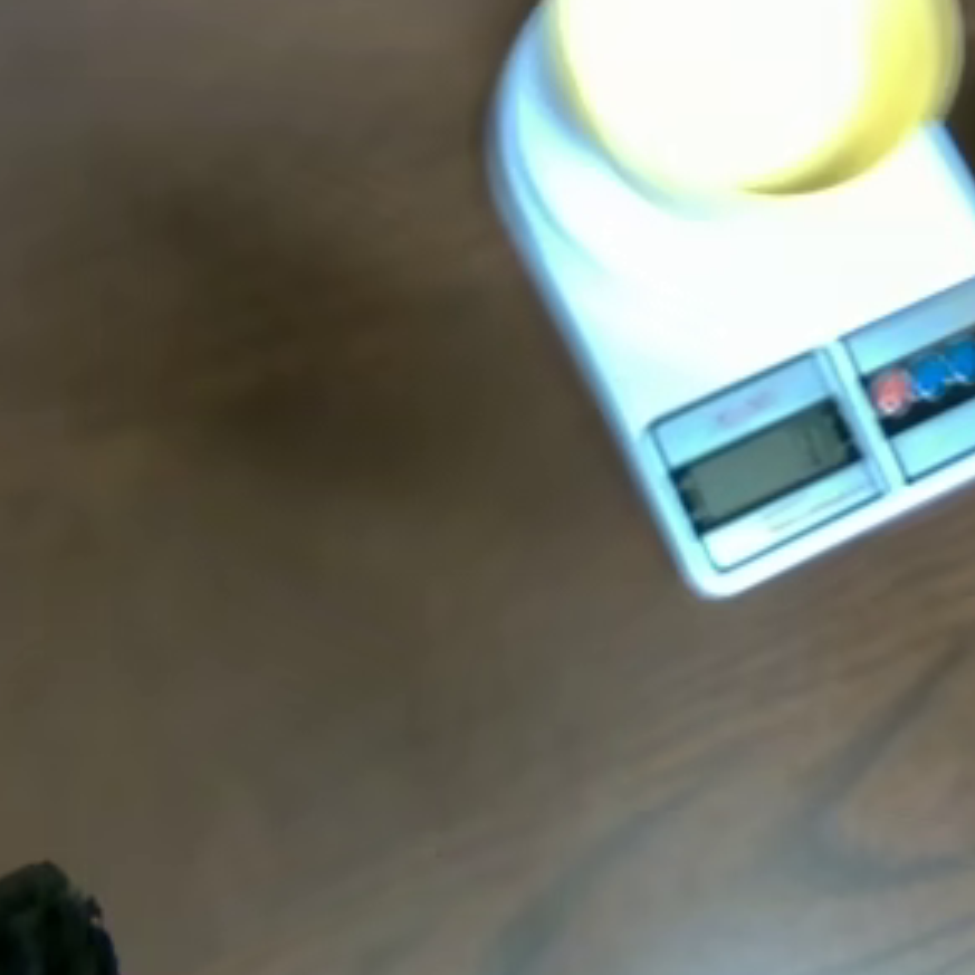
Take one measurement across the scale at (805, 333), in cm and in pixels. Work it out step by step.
Real size ≈ 15.6 cm
Edges: (566, 344), (956, 149)
Size in pixels = √((956 - 566)² + (344 - 149)²) = 436 px
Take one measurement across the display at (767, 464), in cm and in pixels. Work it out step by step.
Real size ≈ 6.2 cm
Edges: (684, 505), (847, 426)
Size in pixels = √((847 - 684)² + (505 - 426)²) = 181 px
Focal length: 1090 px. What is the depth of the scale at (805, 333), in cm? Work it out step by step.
Distance from the camera = focal length × real size / size in pixels = 1090 × 15.6 / 436 = 39.0 cm
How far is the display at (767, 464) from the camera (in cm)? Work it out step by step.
Distance from the camera = focal length × real size / size in pixels = 1090 × 6.2 / 181 = 37.3 cm
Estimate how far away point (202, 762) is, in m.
0.347
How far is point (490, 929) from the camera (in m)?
0.344
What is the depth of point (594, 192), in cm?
35.6
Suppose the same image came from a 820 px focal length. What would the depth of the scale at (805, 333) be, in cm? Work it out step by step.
Distance from the camera = focal length × real size / size in pixels = 820 × 15.6 / 436 = 29.3 cm
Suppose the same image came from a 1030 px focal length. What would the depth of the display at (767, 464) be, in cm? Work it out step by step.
Distance from the camera = focal length × real size / size in pixels = 1030 × 6.2 / 181 = 35.3 cm
